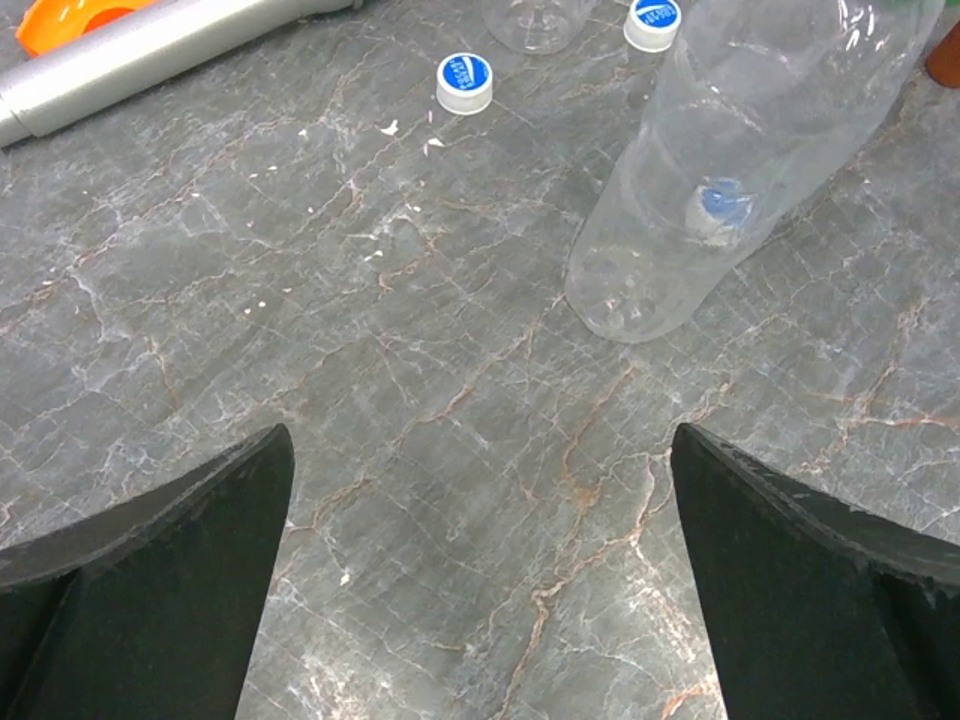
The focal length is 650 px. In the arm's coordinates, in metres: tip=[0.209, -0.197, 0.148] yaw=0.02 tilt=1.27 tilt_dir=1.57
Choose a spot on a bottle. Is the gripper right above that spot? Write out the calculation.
Bottle: pixel (783, 74)
Spot straight below the gripper: (470, 528)
Gap right in the image: about 0.078 m
Gap up in the image: about 0.091 m
Image right, in the arm's axes = (cos(yaw), sin(yaw)) = (cos(0.02), sin(0.02)) = (1.000, 0.020)
Image up, in the arm's axes = (-sin(yaw), cos(yaw)) = (-0.020, 1.000)
Move = gap right * image right + gap up * image up = 0.078 * (1.000, 0.020) + 0.091 * (-0.020, 1.000) = (0.076, 0.093) m
New position = tip + move = (0.209, -0.197) + (0.076, 0.093) = (0.285, -0.104) m
Length of the move = sqrt(0.076^2 + 0.093^2) = 0.120 m
Lined up (within 0.02 m)? 0.120 >= 0.02, so no
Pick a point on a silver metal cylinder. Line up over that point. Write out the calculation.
Silver metal cylinder: pixel (143, 48)
Spot straight below the gripper: (470, 528)
Gap right in the image: about -0.165 m
Gap up in the image: about 0.230 m
Image right, in the arm's axes = (cos(yaw), sin(yaw)) = (cos(0.02), sin(0.02)) = (1.000, 0.020)
Image up, in the arm's axes = (-sin(yaw), cos(yaw)) = (-0.020, 1.000)
Move = gap right * image right + gap up * image up = -0.165 * (1.000, 0.020) + 0.230 * (-0.020, 1.000) = (-0.170, 0.227) m
New position = tip + move = (0.209, -0.197) + (-0.170, 0.227) = (0.039, 0.030) m
Length of the move = sqrt((-0.170)^2 + 0.227^2) = 0.284 m
Lined up before the move (within 0.02 m)? 0.284 >= 0.02, so no
